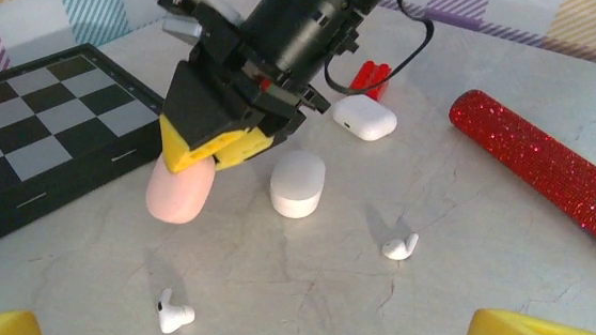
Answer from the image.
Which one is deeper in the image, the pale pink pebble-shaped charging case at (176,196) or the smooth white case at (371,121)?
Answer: smooth white case
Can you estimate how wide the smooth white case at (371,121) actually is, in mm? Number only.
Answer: 59
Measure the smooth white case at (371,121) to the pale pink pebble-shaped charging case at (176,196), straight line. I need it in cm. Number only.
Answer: 20.4
